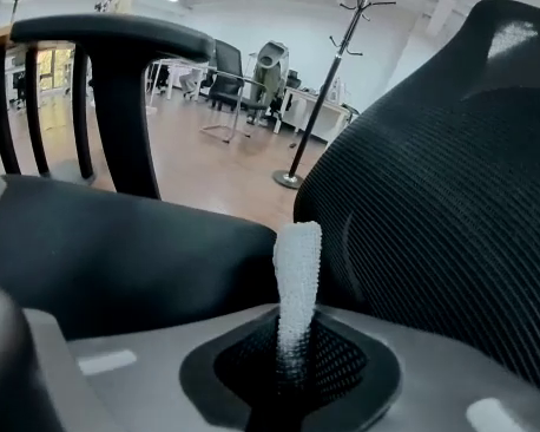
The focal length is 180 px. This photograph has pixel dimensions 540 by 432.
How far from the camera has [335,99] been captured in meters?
2.144

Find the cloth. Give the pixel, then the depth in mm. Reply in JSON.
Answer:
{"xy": [298, 273], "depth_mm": 88}

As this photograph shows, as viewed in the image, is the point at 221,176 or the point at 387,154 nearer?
the point at 387,154

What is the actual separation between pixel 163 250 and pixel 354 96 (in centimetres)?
348.0

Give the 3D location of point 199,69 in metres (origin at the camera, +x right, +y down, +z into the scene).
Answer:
(-1.554, -3.003, 3.032)

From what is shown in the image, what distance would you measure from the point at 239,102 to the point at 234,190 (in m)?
0.974

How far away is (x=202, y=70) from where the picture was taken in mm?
3153

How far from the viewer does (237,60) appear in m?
1.602

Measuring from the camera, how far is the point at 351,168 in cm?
13.9

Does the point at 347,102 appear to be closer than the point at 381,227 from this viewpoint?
No

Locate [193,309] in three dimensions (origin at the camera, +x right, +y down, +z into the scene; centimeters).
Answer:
(-6.3, 7.5, 13.3)

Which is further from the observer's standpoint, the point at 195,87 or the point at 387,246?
the point at 195,87

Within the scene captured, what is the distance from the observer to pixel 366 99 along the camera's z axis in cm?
243.4

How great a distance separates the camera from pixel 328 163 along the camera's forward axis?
0.165m

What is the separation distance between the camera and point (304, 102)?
3020 mm

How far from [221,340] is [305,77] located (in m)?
3.744

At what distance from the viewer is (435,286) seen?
7.1 cm

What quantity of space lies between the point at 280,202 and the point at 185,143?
1.087m
